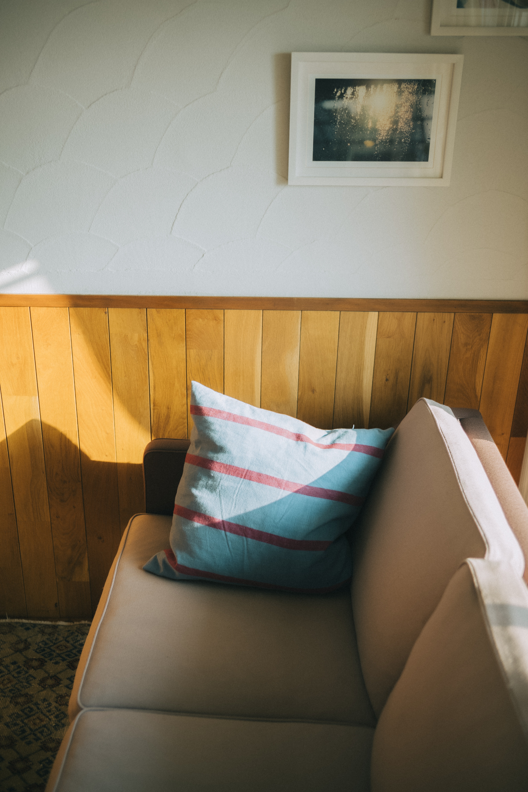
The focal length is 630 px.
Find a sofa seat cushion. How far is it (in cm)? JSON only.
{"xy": [217, 645], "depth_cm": 119.7}
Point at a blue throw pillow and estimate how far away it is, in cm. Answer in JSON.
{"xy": [267, 498], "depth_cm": 128.9}
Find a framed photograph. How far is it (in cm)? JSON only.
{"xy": [372, 119], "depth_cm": 144.9}
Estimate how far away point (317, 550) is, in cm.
129.8
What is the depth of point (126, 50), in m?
1.427
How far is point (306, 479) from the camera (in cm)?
129.9
